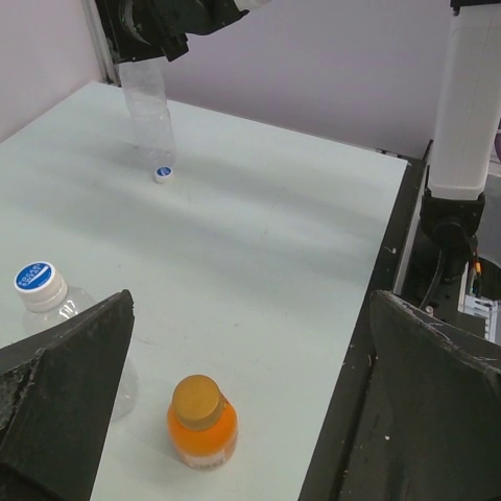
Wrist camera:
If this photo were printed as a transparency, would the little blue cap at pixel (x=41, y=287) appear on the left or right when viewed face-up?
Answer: left
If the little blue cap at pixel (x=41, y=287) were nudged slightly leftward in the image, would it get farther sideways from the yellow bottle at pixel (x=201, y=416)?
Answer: yes
